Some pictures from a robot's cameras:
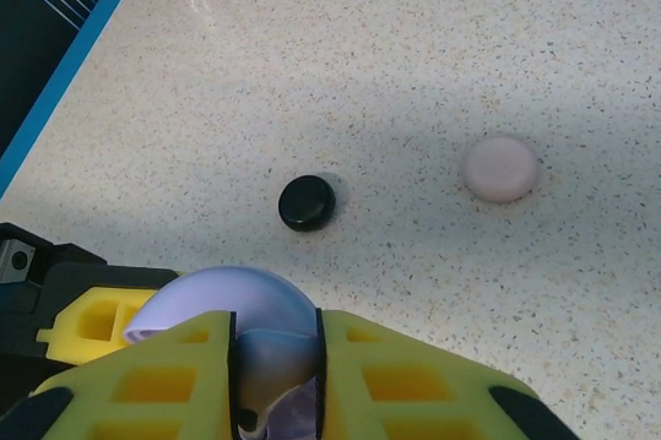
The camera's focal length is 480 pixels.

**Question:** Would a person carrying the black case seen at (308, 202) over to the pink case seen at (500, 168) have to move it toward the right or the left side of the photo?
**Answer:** right

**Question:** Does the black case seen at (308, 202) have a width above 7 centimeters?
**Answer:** no

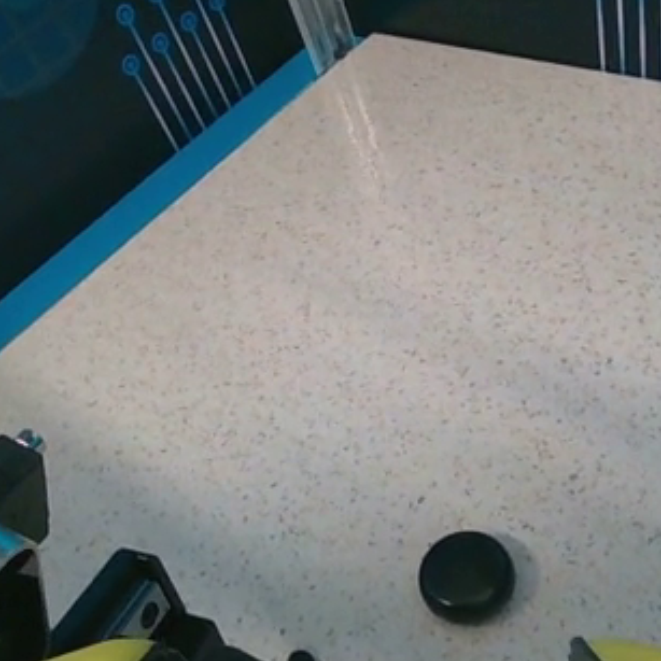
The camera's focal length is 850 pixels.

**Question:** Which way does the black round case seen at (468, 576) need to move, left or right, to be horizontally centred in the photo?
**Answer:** left

